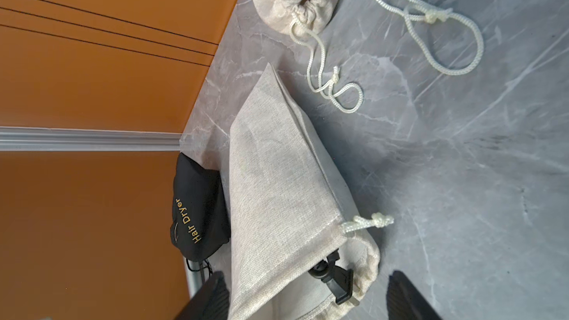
(1) Should the end effector go left or right so it's aligned with the beige pouch seen at (x=295, y=215)?
Solution: Left
(2) Looking down the gripper's axis, how far ahead of the tips is the beige pouch seen at (x=295, y=215)?
Solution: 98 millimeters
